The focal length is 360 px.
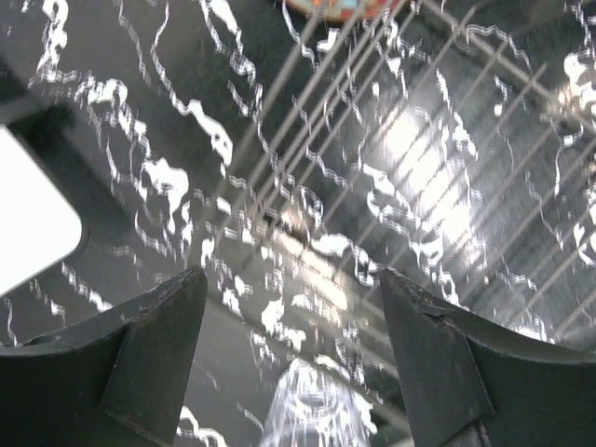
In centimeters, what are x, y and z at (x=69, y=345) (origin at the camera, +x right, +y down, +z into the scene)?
(-4.2, 2.2, 6.5)

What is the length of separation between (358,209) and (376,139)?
0.06 m

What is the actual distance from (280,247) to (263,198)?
0.04 metres

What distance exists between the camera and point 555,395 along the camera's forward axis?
2.04 inches

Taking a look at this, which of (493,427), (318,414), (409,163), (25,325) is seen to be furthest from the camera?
(25,325)

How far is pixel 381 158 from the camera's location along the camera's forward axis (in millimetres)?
275

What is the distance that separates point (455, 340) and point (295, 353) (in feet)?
0.84

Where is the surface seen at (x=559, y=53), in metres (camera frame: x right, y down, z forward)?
(0.182, -0.121, 0.251)

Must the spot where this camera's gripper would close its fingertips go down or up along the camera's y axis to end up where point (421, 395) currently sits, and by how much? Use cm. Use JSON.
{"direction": "down", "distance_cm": 2.8}

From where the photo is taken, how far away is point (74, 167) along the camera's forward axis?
0.953 feet

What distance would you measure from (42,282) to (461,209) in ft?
1.18

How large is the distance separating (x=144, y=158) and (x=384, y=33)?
20.2 cm

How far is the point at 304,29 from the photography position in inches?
10.11

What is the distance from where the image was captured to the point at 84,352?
0.206ft

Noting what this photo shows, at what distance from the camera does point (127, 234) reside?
11.87 inches

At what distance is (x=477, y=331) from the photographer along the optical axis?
0.267ft

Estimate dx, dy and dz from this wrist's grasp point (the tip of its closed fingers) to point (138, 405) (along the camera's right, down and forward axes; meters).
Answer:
(-0.036, 0.023, -0.065)

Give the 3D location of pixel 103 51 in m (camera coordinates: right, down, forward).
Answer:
(-0.146, -0.131, 0.268)

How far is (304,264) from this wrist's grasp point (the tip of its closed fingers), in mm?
151

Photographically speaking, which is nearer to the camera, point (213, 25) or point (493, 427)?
point (493, 427)

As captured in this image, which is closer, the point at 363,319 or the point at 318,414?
the point at 318,414

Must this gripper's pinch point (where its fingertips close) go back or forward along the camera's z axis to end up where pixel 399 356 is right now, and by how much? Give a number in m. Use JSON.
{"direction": "back", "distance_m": 0.026}

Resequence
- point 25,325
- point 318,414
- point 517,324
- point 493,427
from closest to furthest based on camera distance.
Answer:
point 493,427 < point 318,414 < point 517,324 < point 25,325

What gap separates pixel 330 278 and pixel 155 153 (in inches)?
6.77

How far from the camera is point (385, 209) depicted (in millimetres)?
285

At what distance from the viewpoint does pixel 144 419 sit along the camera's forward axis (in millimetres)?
89
